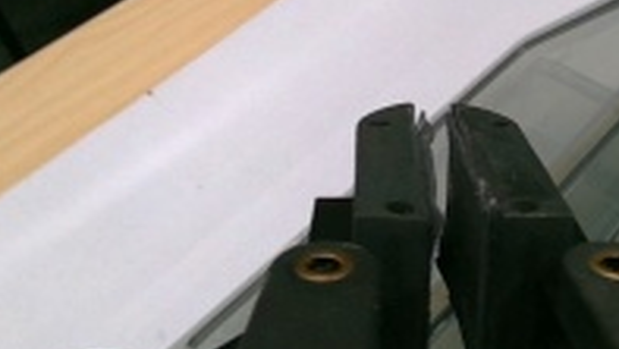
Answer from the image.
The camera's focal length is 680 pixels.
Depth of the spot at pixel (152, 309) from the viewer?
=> About 26.9 centimeters
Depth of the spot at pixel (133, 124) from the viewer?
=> About 33.2 centimeters
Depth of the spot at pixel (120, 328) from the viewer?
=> About 26.6 centimeters
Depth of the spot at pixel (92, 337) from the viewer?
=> About 26.5 centimeters
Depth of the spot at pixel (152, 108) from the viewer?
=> About 33.8 centimeters
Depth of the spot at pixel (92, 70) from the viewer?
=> About 39.3 centimeters
